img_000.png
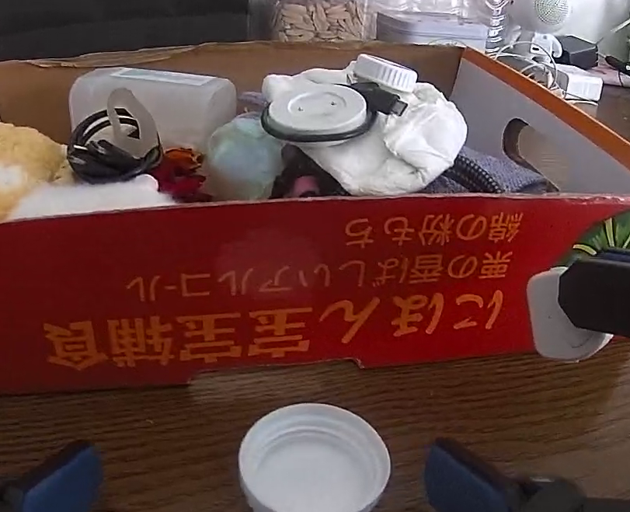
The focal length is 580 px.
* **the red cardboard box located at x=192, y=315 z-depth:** 172 millimeters
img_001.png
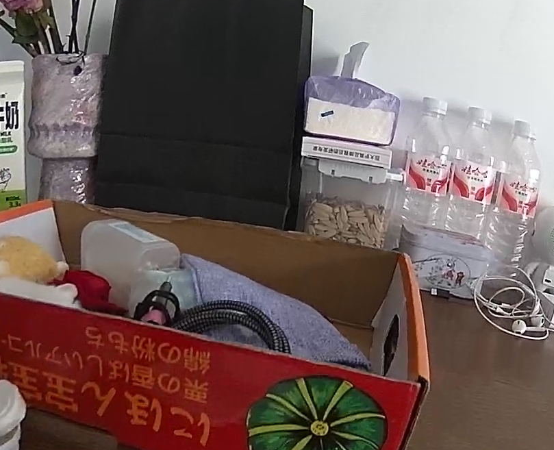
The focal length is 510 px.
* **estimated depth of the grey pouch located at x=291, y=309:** 319 millimeters
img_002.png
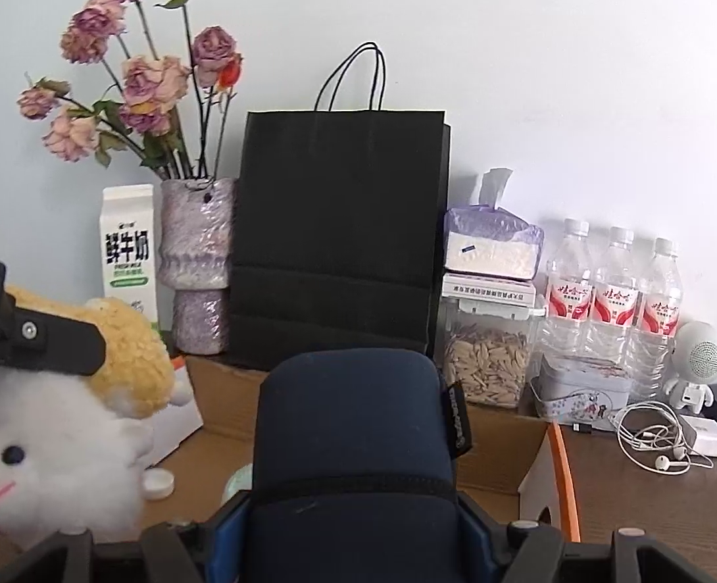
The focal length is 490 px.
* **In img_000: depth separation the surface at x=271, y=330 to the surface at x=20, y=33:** 286 millimeters
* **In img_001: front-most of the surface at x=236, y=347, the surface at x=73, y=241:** The surface at x=236, y=347
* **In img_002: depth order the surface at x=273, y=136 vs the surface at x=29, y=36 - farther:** The surface at x=29, y=36
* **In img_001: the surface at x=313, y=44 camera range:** 674 millimeters
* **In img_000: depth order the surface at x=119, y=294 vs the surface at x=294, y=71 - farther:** The surface at x=294, y=71
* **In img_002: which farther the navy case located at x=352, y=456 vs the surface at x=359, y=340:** The surface at x=359, y=340
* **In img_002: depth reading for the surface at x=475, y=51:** 586 millimeters
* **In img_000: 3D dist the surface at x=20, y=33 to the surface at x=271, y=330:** 454 millimeters
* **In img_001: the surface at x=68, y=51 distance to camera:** 620 millimeters
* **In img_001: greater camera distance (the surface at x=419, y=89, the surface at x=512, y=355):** The surface at x=419, y=89
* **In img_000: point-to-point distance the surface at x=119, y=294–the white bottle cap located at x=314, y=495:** 79 millimeters
